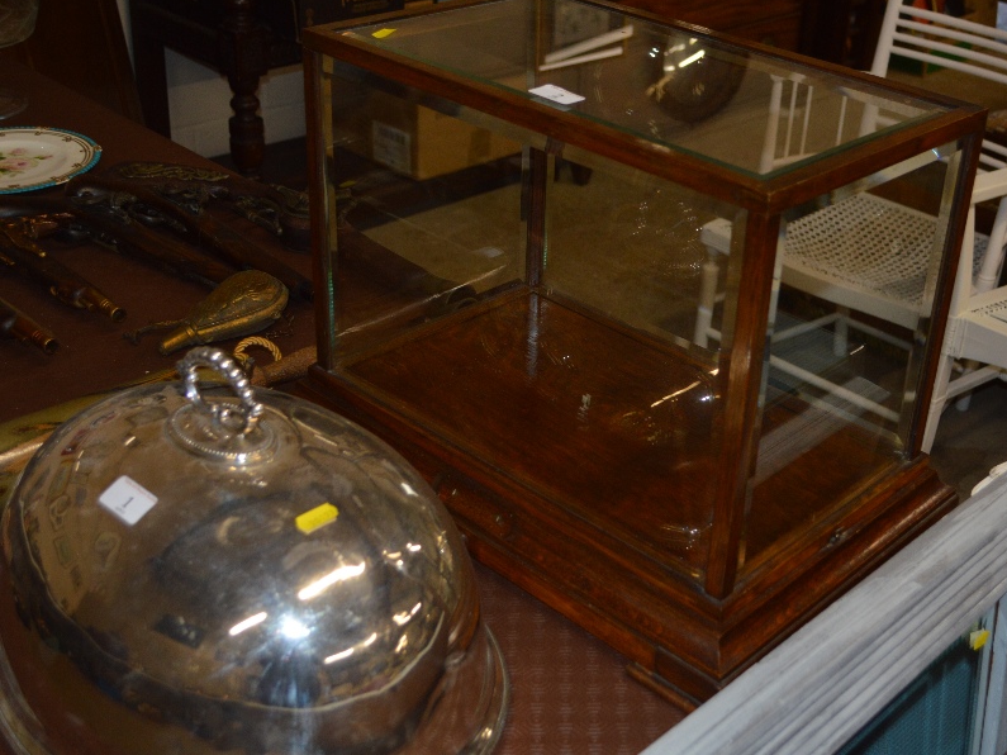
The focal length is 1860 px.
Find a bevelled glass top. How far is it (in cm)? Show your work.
Location: (655, 81)
Opposite edges: (346, 31), (949, 107)
Apparent size = √((949 − 346)² + (107 − 31)²) = 608 px
Real size ≈ 63.2 cm
Depth = focal length × real size / apparent size = 1860 × 63.2 / 608 = 193.3 cm
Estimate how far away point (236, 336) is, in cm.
228.5
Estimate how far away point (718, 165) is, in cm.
172.6
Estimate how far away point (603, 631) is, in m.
1.89
